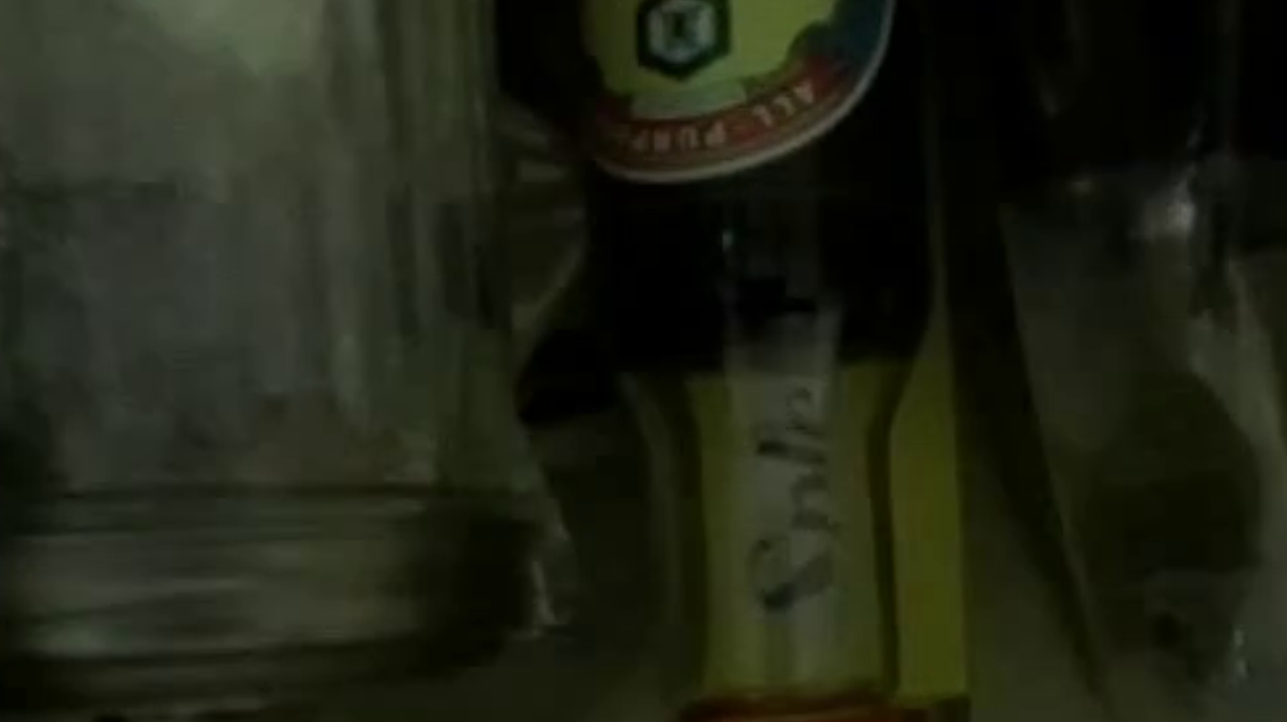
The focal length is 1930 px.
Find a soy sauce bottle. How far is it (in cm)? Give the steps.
Pixel: (747, 119)
Edge pixels: (591, 286), (928, 265)
Size in pixels = √((928 - 591)² + (286 - 265)²) = 338 px
Physical size ≈ 4.5 cm
Distance from the camera = focal length × physical size / size in pixels = 1930 × 4.5 / 338 = 25.7 cm
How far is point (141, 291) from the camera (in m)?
0.18
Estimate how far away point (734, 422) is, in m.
0.25
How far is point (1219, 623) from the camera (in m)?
0.27
